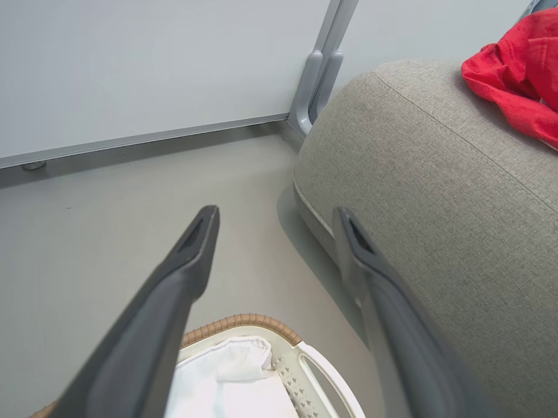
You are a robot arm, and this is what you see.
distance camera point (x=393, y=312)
2.7 in
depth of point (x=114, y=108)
17.3 in
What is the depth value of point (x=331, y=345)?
17.7 in
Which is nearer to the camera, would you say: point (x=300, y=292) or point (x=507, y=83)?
Point (x=507, y=83)
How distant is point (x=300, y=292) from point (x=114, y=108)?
17.1 in
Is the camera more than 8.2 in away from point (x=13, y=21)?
Yes
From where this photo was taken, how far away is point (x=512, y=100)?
11.5 in
